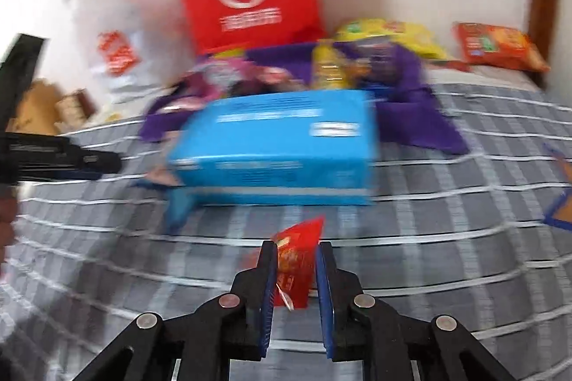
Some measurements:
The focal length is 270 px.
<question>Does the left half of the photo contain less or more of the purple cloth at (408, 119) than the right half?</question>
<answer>Less</answer>
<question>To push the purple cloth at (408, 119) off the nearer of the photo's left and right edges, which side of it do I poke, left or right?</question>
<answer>Left</answer>
